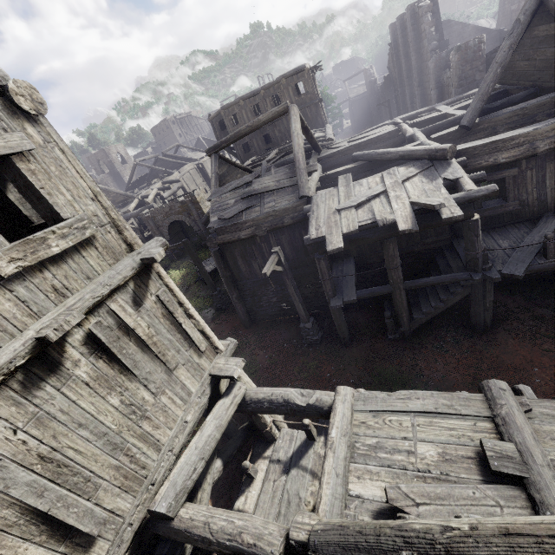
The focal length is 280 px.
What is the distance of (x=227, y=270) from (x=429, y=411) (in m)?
10.5

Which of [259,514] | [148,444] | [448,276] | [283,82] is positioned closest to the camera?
[148,444]

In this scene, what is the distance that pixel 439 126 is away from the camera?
12031 millimetres

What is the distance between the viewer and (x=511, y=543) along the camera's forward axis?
68.3 inches

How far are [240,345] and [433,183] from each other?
10.4 meters

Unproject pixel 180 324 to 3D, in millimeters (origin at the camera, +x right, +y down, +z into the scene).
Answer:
(-1862, 910, 5344)

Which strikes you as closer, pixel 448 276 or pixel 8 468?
pixel 8 468

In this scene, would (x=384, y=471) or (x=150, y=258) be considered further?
(x=150, y=258)

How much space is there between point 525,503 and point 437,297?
301 inches

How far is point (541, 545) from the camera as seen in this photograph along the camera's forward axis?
1628mm

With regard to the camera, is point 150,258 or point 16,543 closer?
point 16,543

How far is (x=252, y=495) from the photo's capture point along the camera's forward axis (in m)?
6.32

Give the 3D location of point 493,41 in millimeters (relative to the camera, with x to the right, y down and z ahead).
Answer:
(22270, -24323, 28562)

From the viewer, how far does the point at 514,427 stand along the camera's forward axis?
351 cm

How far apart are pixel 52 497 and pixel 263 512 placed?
14.8ft

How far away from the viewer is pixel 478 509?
2.91m

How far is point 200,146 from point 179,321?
188 ft

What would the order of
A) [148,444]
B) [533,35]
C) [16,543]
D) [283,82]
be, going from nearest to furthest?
[16,543]
[148,444]
[533,35]
[283,82]

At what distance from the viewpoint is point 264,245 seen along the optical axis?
12.3 metres

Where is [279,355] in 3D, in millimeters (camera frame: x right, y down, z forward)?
(96, 3491, 12344)

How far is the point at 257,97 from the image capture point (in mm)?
26500

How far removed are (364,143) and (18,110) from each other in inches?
583

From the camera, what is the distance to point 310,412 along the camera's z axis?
5371 millimetres
